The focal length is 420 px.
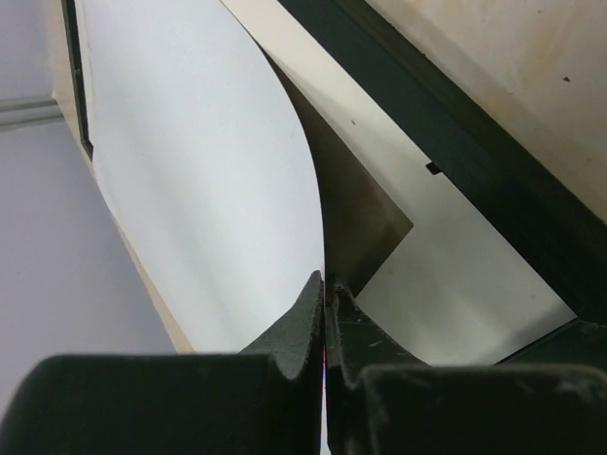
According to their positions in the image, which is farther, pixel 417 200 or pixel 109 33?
pixel 109 33

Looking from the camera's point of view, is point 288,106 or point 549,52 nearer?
point 549,52

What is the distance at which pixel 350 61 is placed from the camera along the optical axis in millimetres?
143

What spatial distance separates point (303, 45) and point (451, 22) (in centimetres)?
6.8

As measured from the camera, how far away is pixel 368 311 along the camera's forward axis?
7.25 inches

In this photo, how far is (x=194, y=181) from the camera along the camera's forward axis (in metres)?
0.293

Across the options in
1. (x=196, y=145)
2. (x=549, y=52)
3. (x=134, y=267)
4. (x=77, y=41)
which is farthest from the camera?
(x=134, y=267)

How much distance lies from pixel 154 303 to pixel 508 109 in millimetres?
511

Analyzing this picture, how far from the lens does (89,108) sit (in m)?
0.446

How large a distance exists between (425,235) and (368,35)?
0.230ft

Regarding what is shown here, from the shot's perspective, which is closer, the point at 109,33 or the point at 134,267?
the point at 109,33

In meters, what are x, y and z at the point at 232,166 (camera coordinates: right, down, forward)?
(-0.040, -0.035, 0.243)

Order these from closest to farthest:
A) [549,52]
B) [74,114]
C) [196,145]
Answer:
[549,52]
[196,145]
[74,114]

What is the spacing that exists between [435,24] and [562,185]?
0.060 m

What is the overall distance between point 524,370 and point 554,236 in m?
0.088

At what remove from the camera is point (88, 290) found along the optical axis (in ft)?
1.882

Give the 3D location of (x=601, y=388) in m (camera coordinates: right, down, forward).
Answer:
(0.023, 0.012, 0.031)

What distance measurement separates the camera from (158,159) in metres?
0.337

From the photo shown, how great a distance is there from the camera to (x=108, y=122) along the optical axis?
41.1 centimetres

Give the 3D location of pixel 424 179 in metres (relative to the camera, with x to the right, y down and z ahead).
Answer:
(0.041, -0.016, 0.141)

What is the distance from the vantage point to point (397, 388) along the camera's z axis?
0.104 feet

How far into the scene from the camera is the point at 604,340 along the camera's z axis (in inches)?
3.98

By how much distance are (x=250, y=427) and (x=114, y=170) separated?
462 millimetres
